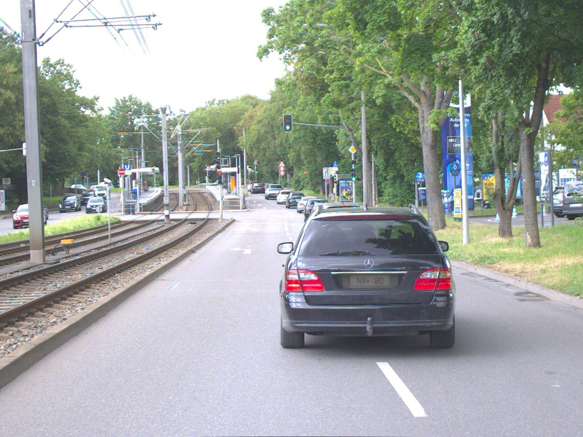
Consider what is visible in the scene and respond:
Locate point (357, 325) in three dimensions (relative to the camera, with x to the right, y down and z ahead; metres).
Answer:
(0.61, 0.99, 11.65)

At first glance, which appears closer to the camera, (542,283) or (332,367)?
(332,367)

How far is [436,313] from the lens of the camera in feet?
38.3

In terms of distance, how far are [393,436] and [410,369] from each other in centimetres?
342

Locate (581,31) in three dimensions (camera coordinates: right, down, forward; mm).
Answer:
(5447, -3489, 23429)

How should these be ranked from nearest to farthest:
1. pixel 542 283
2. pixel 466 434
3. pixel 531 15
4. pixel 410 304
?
1. pixel 466 434
2. pixel 410 304
3. pixel 542 283
4. pixel 531 15

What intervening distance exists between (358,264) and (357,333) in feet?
2.16

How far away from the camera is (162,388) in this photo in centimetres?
1051

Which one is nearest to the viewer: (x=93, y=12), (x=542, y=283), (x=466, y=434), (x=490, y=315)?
(x=466, y=434)

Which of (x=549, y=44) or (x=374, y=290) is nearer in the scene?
(x=374, y=290)

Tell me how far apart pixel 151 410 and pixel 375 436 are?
1886 mm

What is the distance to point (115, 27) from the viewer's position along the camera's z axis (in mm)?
31488

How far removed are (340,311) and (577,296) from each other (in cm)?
764

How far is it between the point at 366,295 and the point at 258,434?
335cm

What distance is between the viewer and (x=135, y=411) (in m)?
9.28

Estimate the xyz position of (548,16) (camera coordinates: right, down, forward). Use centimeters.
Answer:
(507, -396, 2459)

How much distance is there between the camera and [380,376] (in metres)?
11.1

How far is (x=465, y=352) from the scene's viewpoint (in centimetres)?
1254

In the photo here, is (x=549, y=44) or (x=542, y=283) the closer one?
(x=542, y=283)

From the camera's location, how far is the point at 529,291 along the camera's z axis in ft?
68.6

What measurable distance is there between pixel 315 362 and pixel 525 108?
17136 mm

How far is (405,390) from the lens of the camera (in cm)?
1022

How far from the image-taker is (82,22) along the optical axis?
31.3m
